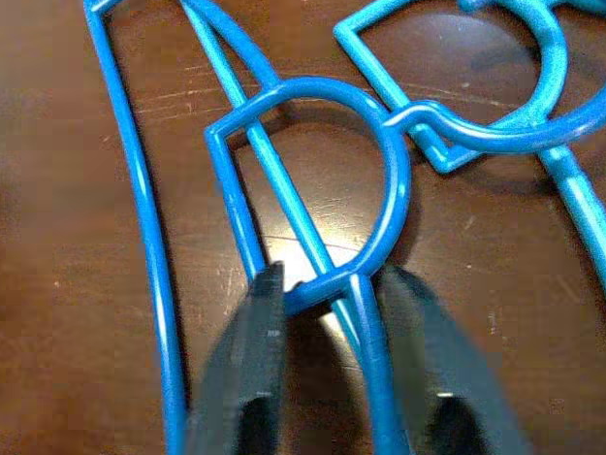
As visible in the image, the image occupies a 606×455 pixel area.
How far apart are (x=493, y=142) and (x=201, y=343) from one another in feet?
0.328

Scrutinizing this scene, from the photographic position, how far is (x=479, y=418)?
0.062 m

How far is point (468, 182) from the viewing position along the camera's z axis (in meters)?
0.113

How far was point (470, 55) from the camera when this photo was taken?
12.3 centimetres

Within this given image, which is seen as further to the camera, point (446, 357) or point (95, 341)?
point (95, 341)

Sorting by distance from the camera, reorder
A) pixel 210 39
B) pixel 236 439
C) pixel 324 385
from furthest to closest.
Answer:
pixel 210 39, pixel 324 385, pixel 236 439

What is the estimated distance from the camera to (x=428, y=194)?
0.116 meters

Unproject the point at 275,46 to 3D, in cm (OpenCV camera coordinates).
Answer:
(-1.0, -6.9, 14.8)

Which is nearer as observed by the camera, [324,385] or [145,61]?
[324,385]

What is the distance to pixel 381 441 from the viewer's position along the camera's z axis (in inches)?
3.42

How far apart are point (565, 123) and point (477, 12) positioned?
0.201ft

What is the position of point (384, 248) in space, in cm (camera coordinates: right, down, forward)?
(2.0, 0.5, 9.7)

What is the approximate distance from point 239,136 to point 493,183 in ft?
0.277

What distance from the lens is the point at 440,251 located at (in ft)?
0.361

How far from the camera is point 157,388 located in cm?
12.1

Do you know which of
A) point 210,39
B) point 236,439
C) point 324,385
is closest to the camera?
point 236,439

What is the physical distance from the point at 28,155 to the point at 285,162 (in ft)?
0.395

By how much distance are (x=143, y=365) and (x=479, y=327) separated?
10.1 cm

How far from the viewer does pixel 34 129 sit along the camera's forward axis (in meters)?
0.174

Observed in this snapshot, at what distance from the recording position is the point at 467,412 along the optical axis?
0.211 feet

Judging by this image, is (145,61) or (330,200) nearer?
(330,200)

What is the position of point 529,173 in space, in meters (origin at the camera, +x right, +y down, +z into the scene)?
(0.063, -0.015, 0.109)

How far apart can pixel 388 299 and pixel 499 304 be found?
0.107ft
